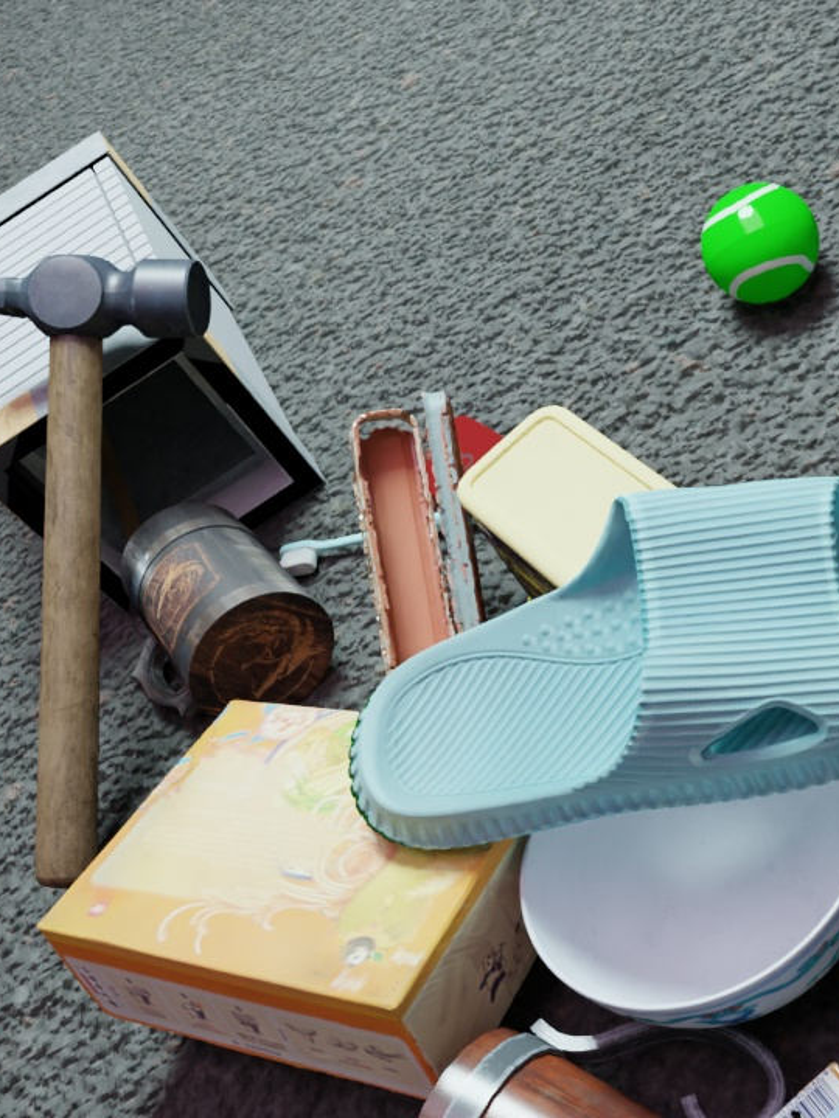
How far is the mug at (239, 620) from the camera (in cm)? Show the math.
Opposite edges: (138, 528), (301, 702)
True span ≈ 12.9 cm
Span in pixels = √((301 - 138)² + (702 - 528)²) = 238 px
Focal length ≈ 1430 px
Depth = focal length · true span / span in pixels = 1430 · 12.9 / 238 = 77.5 cm
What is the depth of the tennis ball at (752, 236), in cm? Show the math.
Opposite edges: (759, 182), (759, 304)
True span ≈ 6.8 cm
Span in pixels = 304 - 182 = 122 px
Depth = focal length · true span / span in pixels = 1430 · 6.8 / 122 = 79.7 cm
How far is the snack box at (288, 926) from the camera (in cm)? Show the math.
Opposite edges: (165, 775), (495, 1027)
True span ≈ 18.1 cm
Span in pixels = √((495 - 165)² + (1027 - 775)²) = 415 px
Depth = focal length · true span / span in pixels = 1430 · 18.1 / 415 = 62.4 cm
